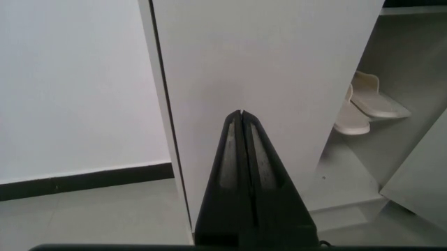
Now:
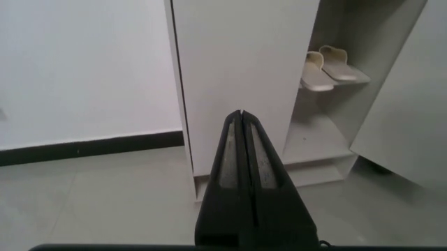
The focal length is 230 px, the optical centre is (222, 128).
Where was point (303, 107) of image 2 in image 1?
hidden
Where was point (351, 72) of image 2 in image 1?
[388, 106]
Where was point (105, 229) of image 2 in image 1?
out of view
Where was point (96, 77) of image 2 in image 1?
[72, 106]
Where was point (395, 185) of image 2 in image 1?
[431, 230]
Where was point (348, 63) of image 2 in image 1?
[380, 92]
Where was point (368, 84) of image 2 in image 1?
[408, 118]
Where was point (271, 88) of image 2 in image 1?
[292, 138]
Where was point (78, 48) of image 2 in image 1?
[48, 74]
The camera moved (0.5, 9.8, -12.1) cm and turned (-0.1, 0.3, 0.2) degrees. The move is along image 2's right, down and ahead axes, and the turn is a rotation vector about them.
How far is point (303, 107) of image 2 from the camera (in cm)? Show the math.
In image 1: hidden, so can't triangulate
Depth by eye ≈ 83.6 cm
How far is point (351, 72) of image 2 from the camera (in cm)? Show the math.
In image 1: (388, 106)
Lens distortion: small
Without the rotation = (388, 106) rotated by (0.1, -0.3, -0.2) degrees = (386, 105)
Disparity in x = 386 − 351 = 35 px
Pixels from centre = 386 − 222 = 164 px
Depth = (focal length × move right − pixels from centre × move ahead) / disparity = (230 × 0.5 − 164 × (-12.1)) / 35 = (115 − (-1984.4)) / 35 = 2099.4 / 35 = 60.0 cm
